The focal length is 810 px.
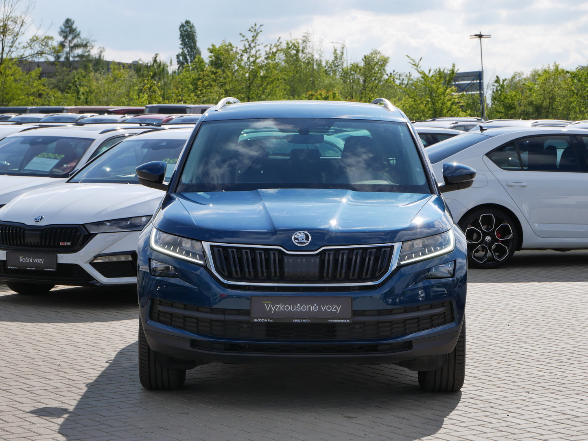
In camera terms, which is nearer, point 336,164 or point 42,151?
point 336,164

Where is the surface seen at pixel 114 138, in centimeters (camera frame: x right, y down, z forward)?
(-238, -108, 1077)

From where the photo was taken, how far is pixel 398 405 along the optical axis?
4629 mm

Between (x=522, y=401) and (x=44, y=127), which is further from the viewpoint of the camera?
(x=44, y=127)

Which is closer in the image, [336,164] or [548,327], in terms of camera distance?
[336,164]

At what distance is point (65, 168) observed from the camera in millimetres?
10266

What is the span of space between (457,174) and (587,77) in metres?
45.3

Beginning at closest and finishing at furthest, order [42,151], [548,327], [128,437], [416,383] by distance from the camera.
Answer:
[128,437] < [416,383] < [548,327] < [42,151]

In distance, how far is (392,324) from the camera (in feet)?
14.2

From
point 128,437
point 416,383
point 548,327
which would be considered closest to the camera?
point 128,437

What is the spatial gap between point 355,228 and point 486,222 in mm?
6130

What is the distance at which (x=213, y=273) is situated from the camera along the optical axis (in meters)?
4.29

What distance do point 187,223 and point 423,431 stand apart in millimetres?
1677

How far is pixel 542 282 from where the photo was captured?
30.7ft

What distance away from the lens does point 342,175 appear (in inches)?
207

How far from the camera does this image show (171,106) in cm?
3650

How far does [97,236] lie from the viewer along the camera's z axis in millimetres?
7375

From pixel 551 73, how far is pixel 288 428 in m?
50.0

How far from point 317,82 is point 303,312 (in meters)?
67.4

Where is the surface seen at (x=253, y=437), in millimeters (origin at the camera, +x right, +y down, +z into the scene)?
(-204, 1086, 4051)

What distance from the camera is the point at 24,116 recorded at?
32.5 metres

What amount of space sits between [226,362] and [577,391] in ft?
7.23

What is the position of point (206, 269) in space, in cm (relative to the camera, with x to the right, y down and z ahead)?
(-46, 26, 431)
